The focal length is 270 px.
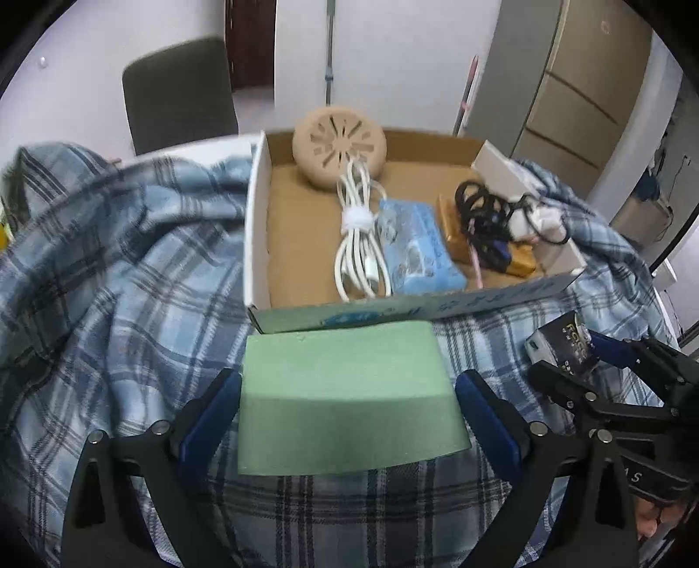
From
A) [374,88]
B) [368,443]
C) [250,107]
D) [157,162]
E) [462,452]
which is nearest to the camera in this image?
[368,443]

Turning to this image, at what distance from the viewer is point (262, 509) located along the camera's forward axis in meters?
0.09

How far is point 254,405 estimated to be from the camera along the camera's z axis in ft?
0.34

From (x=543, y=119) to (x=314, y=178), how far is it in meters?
0.95

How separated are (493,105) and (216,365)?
129.6 centimetres

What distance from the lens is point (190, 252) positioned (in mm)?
157

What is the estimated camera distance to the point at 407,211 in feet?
0.55

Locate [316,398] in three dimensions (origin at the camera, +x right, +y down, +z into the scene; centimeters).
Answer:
(-1.4, 4.4, 10.7)

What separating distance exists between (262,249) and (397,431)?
0.12 m

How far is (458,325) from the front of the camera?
15.9 cm

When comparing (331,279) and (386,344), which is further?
(331,279)

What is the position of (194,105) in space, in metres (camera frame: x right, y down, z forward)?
(-0.506, -0.618, 0.602)

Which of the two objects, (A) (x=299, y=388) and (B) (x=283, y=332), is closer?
(A) (x=299, y=388)

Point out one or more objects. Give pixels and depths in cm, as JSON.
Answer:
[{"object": "green sponge", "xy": [349, 406], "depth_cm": 10.5}]

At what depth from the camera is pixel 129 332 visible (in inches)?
4.28

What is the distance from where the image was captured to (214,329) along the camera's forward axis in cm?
14.2

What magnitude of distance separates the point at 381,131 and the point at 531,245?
0.16 m

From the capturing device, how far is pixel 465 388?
101 millimetres
